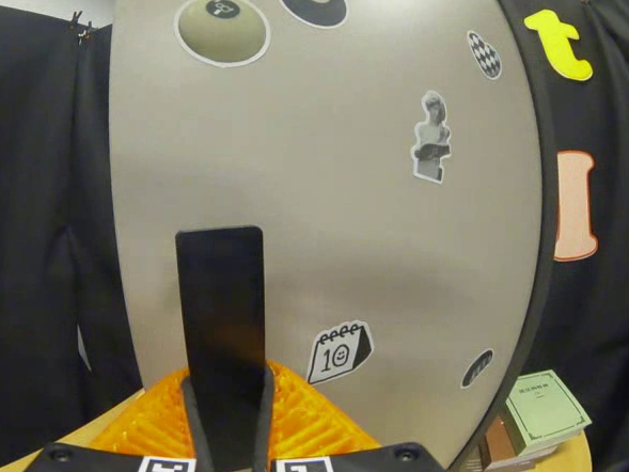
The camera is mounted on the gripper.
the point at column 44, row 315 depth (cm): 58.9
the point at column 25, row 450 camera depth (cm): 59.6
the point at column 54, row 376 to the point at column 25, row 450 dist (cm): 47.2
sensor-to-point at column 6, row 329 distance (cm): 55.1
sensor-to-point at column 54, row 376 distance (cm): 62.6
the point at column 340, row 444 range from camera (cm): 9.1
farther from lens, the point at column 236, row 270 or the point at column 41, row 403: point at column 41, row 403
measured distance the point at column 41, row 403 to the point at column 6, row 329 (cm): 28.9
